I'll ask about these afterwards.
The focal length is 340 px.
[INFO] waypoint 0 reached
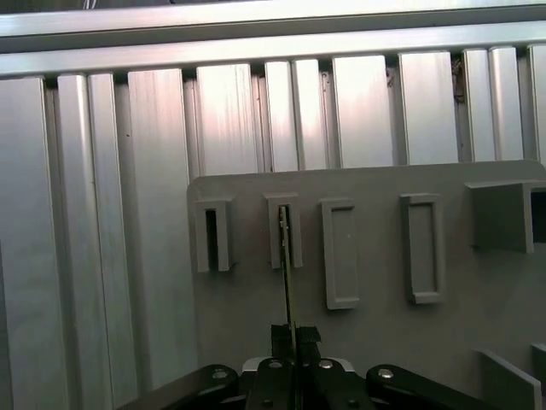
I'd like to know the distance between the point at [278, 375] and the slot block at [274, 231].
7.7 cm
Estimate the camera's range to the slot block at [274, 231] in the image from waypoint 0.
17.1 cm
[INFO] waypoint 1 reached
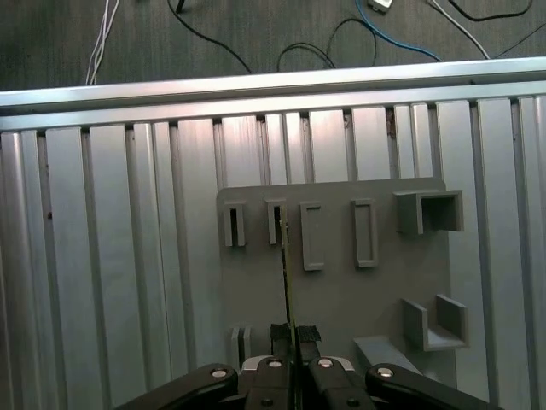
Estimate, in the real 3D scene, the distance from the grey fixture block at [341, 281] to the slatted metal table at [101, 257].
21.5 cm
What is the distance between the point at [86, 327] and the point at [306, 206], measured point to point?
22.5 cm
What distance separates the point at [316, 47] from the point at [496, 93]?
93.0 cm
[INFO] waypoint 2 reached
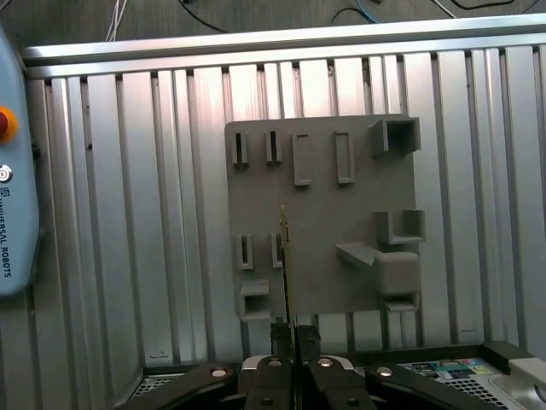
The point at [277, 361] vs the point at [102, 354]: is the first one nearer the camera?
yes
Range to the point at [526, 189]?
38.4 cm
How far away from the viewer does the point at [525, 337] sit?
38.5 cm
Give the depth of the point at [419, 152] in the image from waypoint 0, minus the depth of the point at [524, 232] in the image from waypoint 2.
-18.6 cm
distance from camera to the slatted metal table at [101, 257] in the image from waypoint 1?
30.3 cm
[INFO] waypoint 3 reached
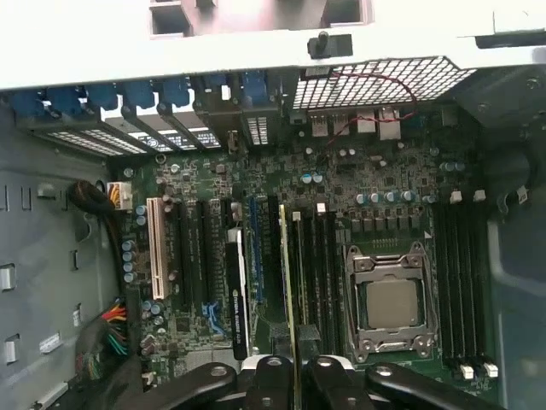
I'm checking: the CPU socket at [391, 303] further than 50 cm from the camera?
no
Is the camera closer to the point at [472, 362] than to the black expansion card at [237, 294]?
no
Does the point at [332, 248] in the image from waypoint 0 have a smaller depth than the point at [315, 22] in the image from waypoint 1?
yes
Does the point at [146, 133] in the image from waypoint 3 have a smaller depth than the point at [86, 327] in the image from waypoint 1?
yes
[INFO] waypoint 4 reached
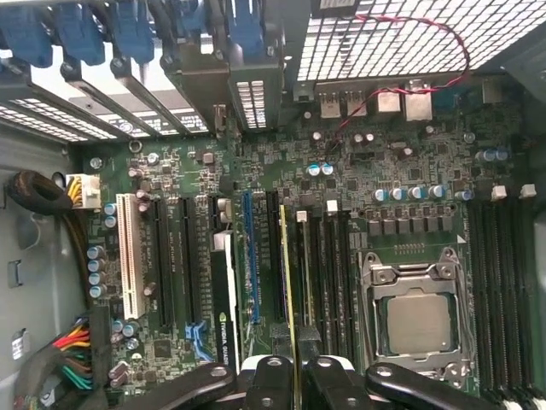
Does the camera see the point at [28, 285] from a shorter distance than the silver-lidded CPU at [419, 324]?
yes
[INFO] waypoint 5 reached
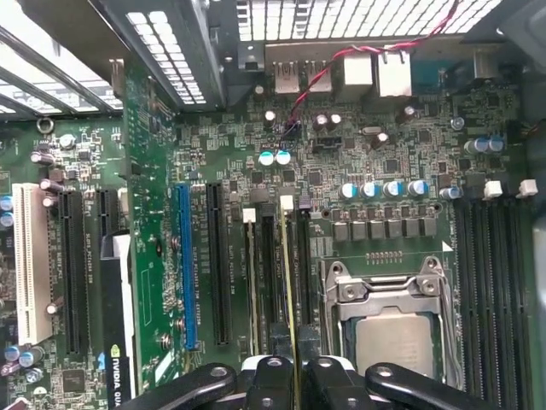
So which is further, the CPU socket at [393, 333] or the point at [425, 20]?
the CPU socket at [393, 333]
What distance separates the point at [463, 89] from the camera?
19.4 cm
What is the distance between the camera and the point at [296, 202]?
19.5 cm
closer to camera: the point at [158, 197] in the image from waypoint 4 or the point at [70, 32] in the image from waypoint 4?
the point at [70, 32] in the image from waypoint 4
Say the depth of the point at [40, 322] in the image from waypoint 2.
37.4 cm
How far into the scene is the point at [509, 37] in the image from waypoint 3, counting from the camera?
16.5 cm
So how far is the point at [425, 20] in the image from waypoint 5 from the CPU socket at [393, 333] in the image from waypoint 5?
16.1 cm
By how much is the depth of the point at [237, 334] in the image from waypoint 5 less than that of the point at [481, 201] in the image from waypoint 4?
4.5 cm
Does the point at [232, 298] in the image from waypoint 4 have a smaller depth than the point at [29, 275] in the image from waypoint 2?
yes
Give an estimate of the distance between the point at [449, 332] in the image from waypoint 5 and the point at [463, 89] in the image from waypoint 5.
14.2 cm
